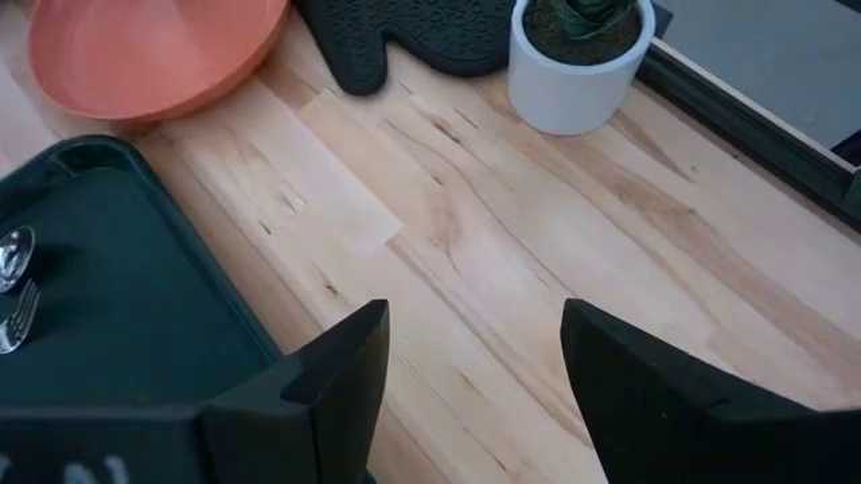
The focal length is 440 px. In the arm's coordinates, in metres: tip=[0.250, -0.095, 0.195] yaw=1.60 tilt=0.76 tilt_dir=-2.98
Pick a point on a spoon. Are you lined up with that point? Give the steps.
Spoon: at (19, 241)
Where the gripper would land if lowered straight down: (486, 384)
Offset right in the image ~ -0.367 m
Offset up in the image ~ 0.110 m
Image right, in the arm's axes = (cos(yaw), sin(yaw)) = (cos(1.60), sin(1.60)) = (-0.029, 1.000)
Image up, in the arm's axes = (-sin(yaw), cos(yaw)) = (-1.000, -0.029)
Move = offset right * image right + offset up * image up = -0.367 * (-0.029, 1.000) + 0.110 * (-1.000, -0.029) = (-0.099, -0.370) m
Goal = tip + move = (0.250, -0.095) + (-0.099, -0.370) = (0.151, -0.465) m
Distance to move = sqrt((-0.099)**2 + (-0.370)**2) = 0.383 m
Lined up (within 0.02 m)? 0.383 >= 0.02, so no
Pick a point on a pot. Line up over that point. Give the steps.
Pot: at (567, 96)
Where the gripper would land if lowered straight down: (486, 384)
Offset right in the image ~ 0.067 m
Offset up in the image ~ 0.191 m
Image right, in the arm's axes = (cos(yaw), sin(yaw)) = (cos(1.60), sin(1.60)) = (-0.029, 1.000)
Image up, in the arm's axes = (-sin(yaw), cos(yaw)) = (-1.000, -0.029)
Move = offset right * image right + offset up * image up = 0.067 * (-0.029, 1.000) + 0.191 * (-1.000, -0.029) = (-0.193, 0.061) m
Goal = tip + move = (0.250, -0.095) + (-0.193, 0.061) = (0.057, -0.034) m
Distance to move = sqrt((-0.193)**2 + 0.061**2) = 0.202 m
Lined up before the move (within 0.02 m)? 0.202 >= 0.02, so no
